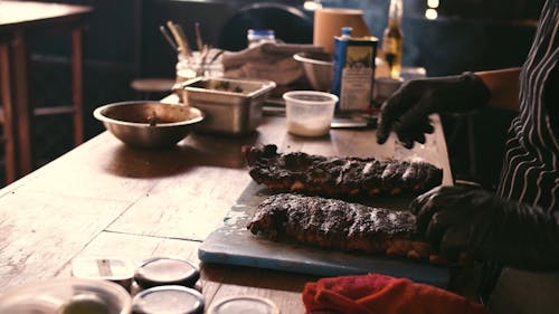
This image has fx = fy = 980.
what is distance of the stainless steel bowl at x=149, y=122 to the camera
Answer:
about 5.9ft
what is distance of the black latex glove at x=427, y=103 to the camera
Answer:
about 5.6ft
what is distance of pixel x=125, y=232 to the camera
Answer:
about 4.7ft
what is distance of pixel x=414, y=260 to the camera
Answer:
about 4.5ft
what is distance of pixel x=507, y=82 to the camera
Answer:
about 5.8ft
